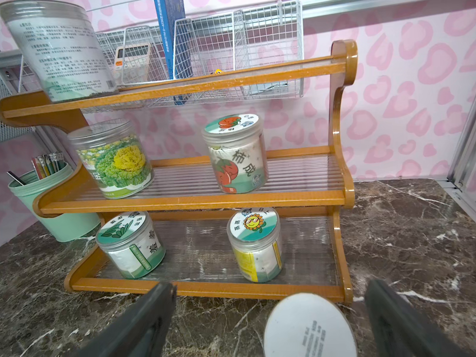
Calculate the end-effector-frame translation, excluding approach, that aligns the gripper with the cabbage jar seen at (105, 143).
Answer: 9.3 inches left and 0.1 inches up in the tool frame.
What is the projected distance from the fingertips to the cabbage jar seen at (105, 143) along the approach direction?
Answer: Around 8.4 inches forward.
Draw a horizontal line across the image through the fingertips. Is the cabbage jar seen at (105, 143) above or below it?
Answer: In the image, the cabbage jar seen at (105, 143) is above the fingertips.
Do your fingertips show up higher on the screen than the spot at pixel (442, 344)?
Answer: Yes.
